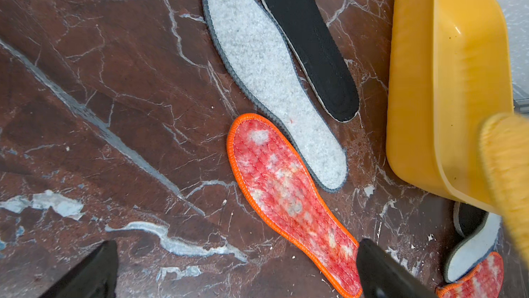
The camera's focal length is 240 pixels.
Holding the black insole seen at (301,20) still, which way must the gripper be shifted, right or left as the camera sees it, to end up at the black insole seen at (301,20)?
right
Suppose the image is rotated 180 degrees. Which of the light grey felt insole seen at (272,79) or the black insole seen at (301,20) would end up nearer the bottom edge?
the black insole
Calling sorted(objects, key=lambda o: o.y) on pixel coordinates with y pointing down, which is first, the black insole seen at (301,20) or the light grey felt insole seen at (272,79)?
the black insole
